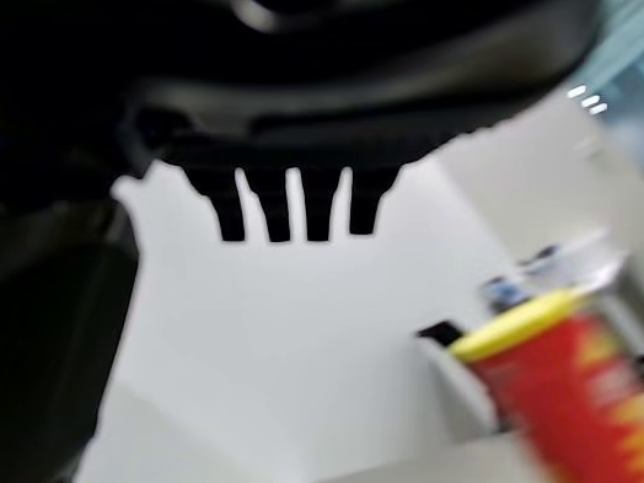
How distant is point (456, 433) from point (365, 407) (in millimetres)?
355

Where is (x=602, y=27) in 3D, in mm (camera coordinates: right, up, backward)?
(38, 29, -52)

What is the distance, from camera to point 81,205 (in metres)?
0.072

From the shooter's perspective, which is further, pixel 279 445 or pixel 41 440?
pixel 279 445

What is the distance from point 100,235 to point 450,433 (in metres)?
1.293

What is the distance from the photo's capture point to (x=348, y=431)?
37.18 inches

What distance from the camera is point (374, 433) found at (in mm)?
989

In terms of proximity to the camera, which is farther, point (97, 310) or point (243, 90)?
point (97, 310)

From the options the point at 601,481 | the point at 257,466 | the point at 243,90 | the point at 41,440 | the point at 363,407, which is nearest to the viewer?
the point at 243,90

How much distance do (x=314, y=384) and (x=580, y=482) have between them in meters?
0.803

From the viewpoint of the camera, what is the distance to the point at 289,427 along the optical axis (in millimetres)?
856

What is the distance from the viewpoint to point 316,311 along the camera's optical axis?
1.050 m

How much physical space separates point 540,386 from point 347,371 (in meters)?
0.875

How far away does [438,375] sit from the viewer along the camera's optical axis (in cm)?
125.1

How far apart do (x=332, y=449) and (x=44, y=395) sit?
0.959 metres

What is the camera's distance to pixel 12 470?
2.71 inches

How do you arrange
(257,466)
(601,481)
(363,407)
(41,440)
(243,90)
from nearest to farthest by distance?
(243,90) → (41,440) → (601,481) → (257,466) → (363,407)

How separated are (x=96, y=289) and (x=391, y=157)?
6.8cm

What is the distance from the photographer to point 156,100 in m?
0.054

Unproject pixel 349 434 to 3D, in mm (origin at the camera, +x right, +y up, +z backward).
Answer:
(70, -496, -943)

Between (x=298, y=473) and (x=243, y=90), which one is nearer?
(x=243, y=90)

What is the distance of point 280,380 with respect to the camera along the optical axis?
2.917 ft

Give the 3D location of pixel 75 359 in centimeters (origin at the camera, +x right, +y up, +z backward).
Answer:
(-5.2, -2.5, -7.6)
